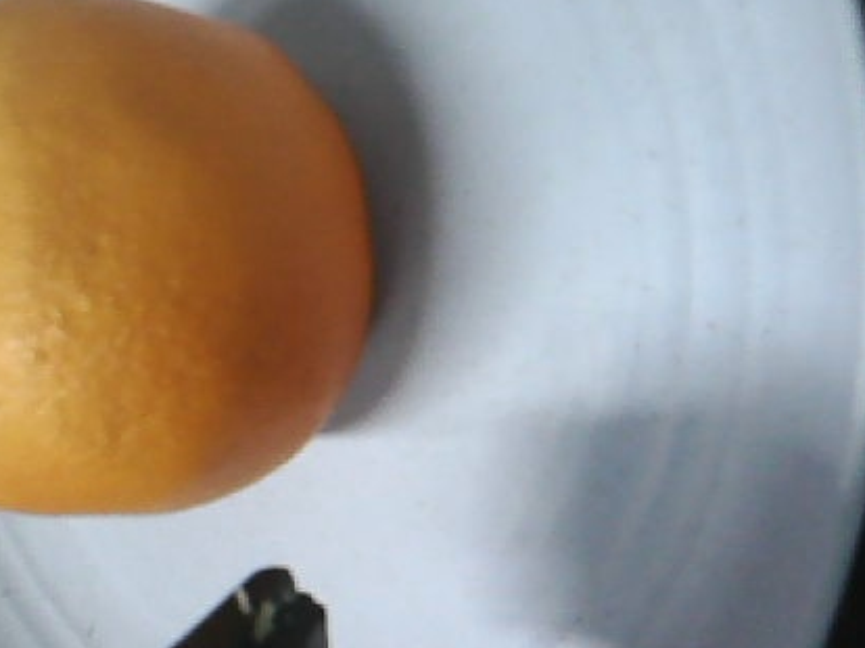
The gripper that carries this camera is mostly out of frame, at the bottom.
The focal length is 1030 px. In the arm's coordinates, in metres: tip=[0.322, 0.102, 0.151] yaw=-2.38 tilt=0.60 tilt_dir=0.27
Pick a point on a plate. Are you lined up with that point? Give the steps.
Plate: pixel (571, 515)
Where the gripper would land if it went straight down: (666, 581)
Error right in the picture ~ -0.019 m
Error up in the picture ~ 0.004 m
Picture right, in the arm's axes = (cos(yaw), sin(yaw)) = (cos(-2.38), sin(-2.38)) = (-0.724, -0.690)
Picture up, in the arm's axes = (-sin(yaw), cos(yaw)) = (0.690, -0.724)
Move = error right * picture right + error up * picture up = -0.019 * (-0.724, -0.690) + 0.004 * (0.690, -0.724) = (0.017, 0.010) m
Goal = tip + move = (0.322, 0.102) + (0.017, 0.010) = (0.339, 0.112) m
Distance to move = sqrt(0.017**2 + 0.010**2) = 0.01972 m
Lined up (within 0.02 m)? 0.01972 < 0.02, so yes
